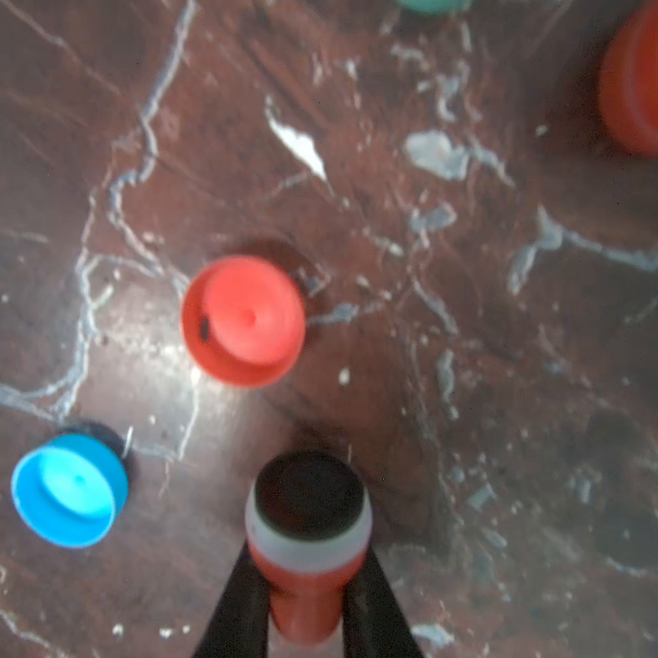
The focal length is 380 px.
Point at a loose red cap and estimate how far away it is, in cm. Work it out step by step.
Location: (243, 320)
Edges: (239, 388), (246, 255)
Size in pixels = √((246 − 239)² + (388 − 255)²) = 133 px
Actual size ≈ 2.7 cm
Depth = focal length × actual size / size in pixels = 380 × 2.7 / 133 = 7.7 cm
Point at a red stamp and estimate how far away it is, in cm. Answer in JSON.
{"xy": [307, 532], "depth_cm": 7.0}
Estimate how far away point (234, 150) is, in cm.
7.8
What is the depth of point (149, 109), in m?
0.077
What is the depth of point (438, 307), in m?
0.082
